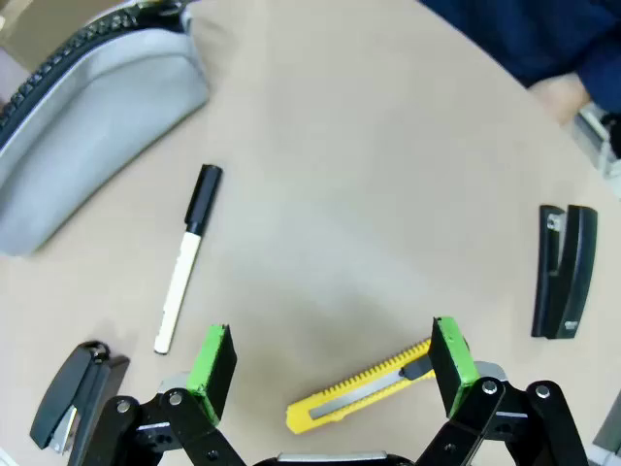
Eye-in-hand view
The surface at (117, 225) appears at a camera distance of 0.235 meters.
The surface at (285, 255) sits 0.247 meters from the camera.
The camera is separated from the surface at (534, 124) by 0.288 meters.
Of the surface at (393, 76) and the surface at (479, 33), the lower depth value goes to the surface at (393, 76).
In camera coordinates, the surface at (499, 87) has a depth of 0.287 meters.
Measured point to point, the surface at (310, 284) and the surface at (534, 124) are 0.267 meters apart.
